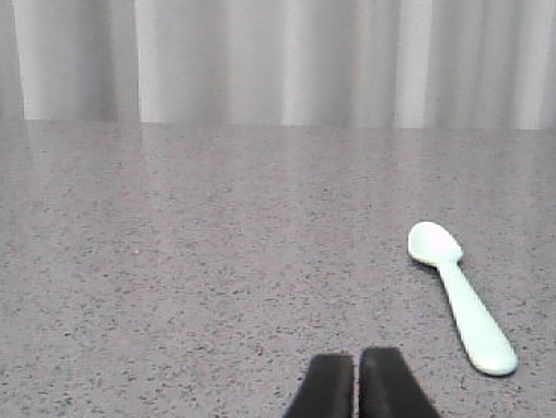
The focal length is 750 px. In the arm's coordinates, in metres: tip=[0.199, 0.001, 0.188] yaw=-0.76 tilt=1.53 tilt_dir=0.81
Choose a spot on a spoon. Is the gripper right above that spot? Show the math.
Spoon: pixel (490, 350)
Spot straight below the gripper: below the image
Offset right in the image ≈ 0.074 m
Offset up in the image ≈ 0.195 m
Image right, in the arm's axes = (cos(yaw), sin(yaw)) = (cos(-0.76), sin(-0.76)) = (0.725, -0.689)
Image up, in the arm's axes = (-sin(yaw), cos(yaw)) = (0.689, 0.725)
Move = offset right · image right + offset up · image up = 0.074 · (0.725, -0.689) + 0.195 · (0.689, 0.725) = (0.188, 0.090) m
New position = tip + move = (0.199, 0.001) + (0.188, 0.090) = (0.387, 0.091) m
Length of the move = √(0.188² + 0.090²) = 0.208 m
Lined up (within 0.02 m)? 0.208 ≥ 0.02, so no
